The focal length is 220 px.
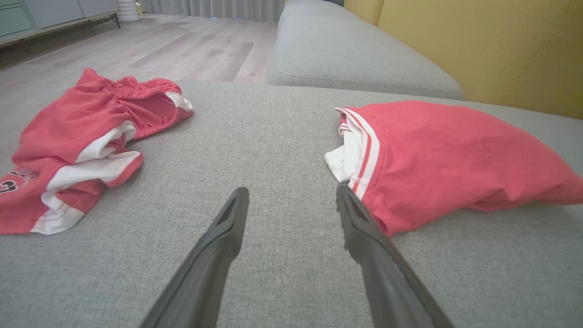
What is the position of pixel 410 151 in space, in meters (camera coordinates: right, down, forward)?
(0.103, -0.020, 0.193)

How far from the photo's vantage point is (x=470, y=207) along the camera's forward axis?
19.6 cm

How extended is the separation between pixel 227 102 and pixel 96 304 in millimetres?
274

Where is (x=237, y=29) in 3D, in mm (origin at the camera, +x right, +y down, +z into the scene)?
(-627, -1668, 2541)

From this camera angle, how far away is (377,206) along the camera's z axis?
6.85 inches

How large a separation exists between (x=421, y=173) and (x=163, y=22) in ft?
11.478

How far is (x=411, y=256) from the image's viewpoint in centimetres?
16.6

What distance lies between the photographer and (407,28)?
100.4 cm

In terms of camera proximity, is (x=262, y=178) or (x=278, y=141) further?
(x=278, y=141)

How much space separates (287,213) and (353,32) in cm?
94.1

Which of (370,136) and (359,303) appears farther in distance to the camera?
(370,136)

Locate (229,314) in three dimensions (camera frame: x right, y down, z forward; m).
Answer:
(-0.038, 0.087, 0.136)

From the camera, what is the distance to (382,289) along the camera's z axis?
0.062 metres

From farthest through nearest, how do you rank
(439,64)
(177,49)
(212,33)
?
(212,33) > (177,49) > (439,64)

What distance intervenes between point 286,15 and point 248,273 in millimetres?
1681

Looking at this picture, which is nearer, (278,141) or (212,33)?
(278,141)

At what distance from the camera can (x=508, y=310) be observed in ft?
0.474

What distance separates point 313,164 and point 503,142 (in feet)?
0.570

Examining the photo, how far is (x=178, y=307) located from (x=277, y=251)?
113mm

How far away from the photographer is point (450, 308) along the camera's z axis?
0.474 feet

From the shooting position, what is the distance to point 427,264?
0.533ft

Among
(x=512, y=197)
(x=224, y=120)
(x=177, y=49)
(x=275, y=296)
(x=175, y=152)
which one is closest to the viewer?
(x=275, y=296)

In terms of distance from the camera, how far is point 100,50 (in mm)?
1659
